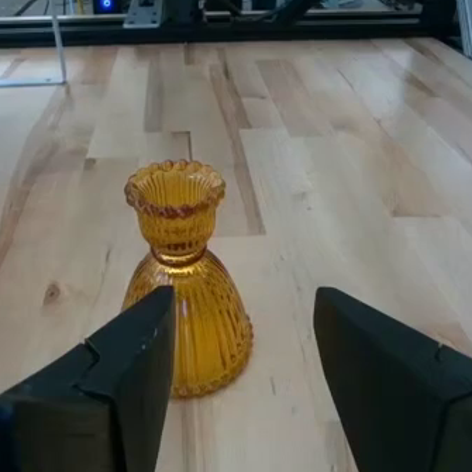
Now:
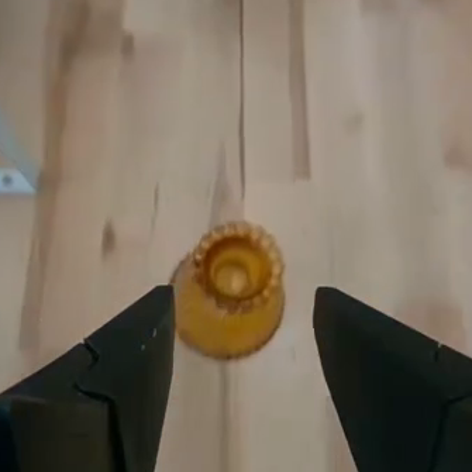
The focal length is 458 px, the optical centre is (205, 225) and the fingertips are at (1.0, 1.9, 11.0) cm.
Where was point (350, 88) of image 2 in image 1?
[290, 178]
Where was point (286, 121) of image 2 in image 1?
[236, 200]
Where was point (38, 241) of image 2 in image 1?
out of view
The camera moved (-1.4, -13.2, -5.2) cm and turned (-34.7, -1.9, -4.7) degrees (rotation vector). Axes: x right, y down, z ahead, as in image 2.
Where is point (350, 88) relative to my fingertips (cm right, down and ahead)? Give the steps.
Match in image 1: (290, 178)
Lens distortion: small
Without the rotation = (290, 178) rotated by (34.7, 1.9, 4.7) degrees = (353, -157)
Parallax in y = -157 − 88 = -245 px
Pixels from centre = -157 − 225 = -382 px
Depth = (focal length × move down − pixels from centre × move ahead) ÷ parallax = (458 × (-13.2) − (-382) × (-5.2)) ÷ (-245) = (-6045.6 − 1986.4) ÷ (-245) = -8032 ÷ (-245) = 32.8 cm
Right of the camera = (x − centre x) × depth ÷ focal length = (350 − 205) × 32.8 ÷ 458 = 10.4 cm
Down from the camera = (y − centre y) × depth ÷ focal length = (88 − 225) × 32.8 ÷ 458 = -9.8 cm
From the fingertips = (right, down, depth) − fingertips = (10.4, -9.8, 32.8) − (1.0, 1.9, 11.0) = (9.4, -11.7, 21.8) cm
Between the fingers? no
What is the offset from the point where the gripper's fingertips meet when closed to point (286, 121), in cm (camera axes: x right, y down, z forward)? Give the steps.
Match in image 1: (236, 200)
Lens distortion: small
Without the rotation = (236, 200) rotated by (34.7, 1.9, 4.7) degrees = (278, -126)
Parallax in y = -126 − 121 = -247 px
Pixels from centre = -126 − 225 = -351 px
Depth = (focal length × move down − pixels from centre × move ahead) ÷ parallax = (458 × (-13.2) − (-351) × (-5.2)) ÷ (-247) = (-6045.6 − 1825.2) ÷ (-247) = -7870.8 ÷ (-247) = 31.9 cm
Right of the camera = (x − centre x) × depth ÷ focal length = (286 − 205) × 31.9 ÷ 458 = 5.6 cm
Down from the camera = (y − centre y) × depth ÷ focal length = (121 − 225) × 31.9 ÷ 458 = -7.2 cm
From the fingertips = (right, down, depth) − fingertips = (5.6, -7.2, 31.9) − (1.0, 1.9, 11.0) = (4.6, -9.1, 20.9) cm
Between the fingers? no
